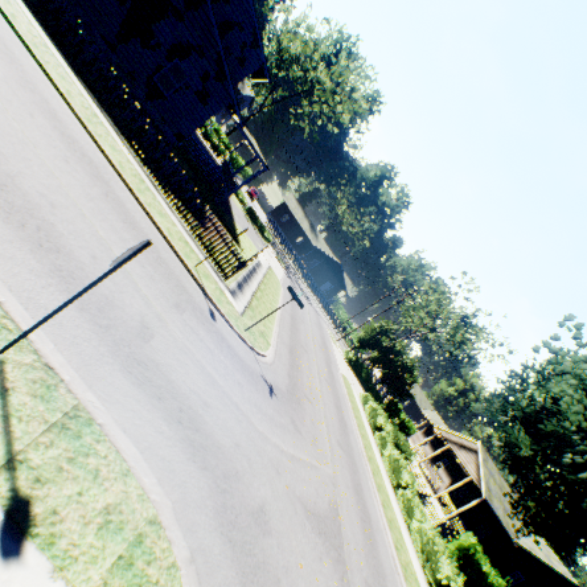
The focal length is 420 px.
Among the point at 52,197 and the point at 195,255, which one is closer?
the point at 52,197

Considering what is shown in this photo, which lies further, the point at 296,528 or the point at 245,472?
the point at 296,528

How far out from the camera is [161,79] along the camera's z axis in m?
30.8

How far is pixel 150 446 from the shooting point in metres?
6.56

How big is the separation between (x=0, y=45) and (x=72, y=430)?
11.5 m

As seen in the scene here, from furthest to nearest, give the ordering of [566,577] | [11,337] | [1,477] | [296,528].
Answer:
[566,577]
[296,528]
[11,337]
[1,477]

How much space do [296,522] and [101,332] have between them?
6.41 m

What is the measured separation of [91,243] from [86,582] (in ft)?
22.4

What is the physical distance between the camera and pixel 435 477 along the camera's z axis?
4169 cm

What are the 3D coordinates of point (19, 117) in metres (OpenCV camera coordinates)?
(-6.27, -3.99, 9.74)

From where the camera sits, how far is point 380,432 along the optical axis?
3141 centimetres

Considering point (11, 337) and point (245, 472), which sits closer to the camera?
point (11, 337)

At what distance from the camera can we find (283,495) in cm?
1009

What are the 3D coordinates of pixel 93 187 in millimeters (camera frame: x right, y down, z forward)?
(-5309, -2769, 11206)

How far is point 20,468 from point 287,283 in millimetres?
37853

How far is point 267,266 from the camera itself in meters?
34.8

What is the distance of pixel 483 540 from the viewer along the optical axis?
110ft

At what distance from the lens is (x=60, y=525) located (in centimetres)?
424

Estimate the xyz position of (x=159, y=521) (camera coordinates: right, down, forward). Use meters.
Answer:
(-1.86, 3.15, 5.58)

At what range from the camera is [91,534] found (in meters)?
4.51

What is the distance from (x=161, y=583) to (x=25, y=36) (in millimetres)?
15900

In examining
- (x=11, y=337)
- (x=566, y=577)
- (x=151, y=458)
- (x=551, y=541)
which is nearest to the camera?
(x=11, y=337)

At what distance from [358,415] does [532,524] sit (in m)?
11.9
